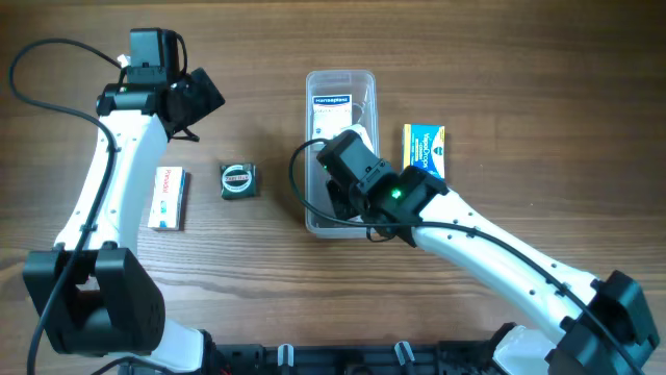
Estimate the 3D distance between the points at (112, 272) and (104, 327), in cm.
7.0
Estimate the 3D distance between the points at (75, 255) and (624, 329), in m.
0.513
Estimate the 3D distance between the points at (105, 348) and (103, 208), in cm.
13.3
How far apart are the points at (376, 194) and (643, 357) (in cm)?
31.1
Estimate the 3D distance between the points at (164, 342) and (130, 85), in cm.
30.4
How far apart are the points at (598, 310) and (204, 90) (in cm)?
61.1
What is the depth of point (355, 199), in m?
0.649
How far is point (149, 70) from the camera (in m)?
0.601
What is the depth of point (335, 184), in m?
0.696
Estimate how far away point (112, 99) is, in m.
0.544
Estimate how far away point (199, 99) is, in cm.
73.2
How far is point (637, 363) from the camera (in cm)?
43.6
